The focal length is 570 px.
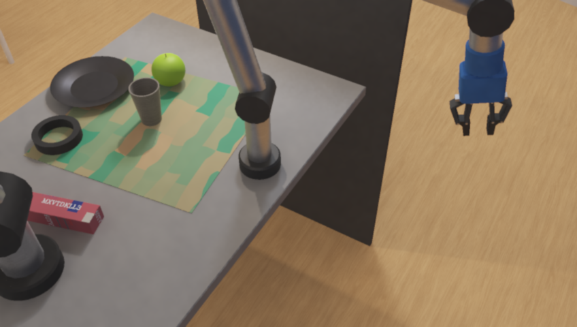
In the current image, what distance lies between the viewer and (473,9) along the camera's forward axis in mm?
852

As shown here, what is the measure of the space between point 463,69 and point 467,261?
132.1cm

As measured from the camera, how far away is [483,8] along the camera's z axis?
33.37 inches

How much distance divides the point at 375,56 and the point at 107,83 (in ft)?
2.36

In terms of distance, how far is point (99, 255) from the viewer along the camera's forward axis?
106.5 centimetres

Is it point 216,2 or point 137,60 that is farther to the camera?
point 137,60

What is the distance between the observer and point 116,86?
1.40 meters

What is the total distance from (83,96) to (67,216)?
15.76 inches

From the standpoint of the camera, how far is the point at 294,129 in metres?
1.30

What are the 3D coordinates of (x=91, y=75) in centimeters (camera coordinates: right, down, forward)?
(-49.2, -22.0, 143.2)

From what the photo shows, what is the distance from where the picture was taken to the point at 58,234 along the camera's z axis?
3.604ft

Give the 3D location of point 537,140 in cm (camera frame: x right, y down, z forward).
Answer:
(111.4, -10.2, 256.7)

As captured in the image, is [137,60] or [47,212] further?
[137,60]

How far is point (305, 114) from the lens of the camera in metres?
1.33

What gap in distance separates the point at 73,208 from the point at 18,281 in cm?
16.7

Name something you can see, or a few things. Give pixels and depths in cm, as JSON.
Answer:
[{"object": "box", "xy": [65, 213], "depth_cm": 108.7}, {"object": "cup", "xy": [148, 102], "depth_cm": 124.8}, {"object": "plate", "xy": [92, 81], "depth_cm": 141.5}]

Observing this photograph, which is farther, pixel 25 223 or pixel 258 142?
pixel 258 142

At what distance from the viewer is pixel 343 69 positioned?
1679 millimetres
